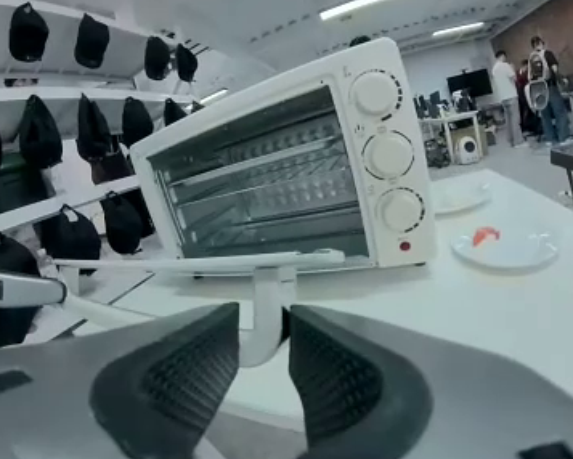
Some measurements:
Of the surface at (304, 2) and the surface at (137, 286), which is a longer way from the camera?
the surface at (304, 2)
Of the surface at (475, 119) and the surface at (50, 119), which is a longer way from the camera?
the surface at (475, 119)
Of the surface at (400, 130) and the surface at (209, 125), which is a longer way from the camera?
the surface at (209, 125)
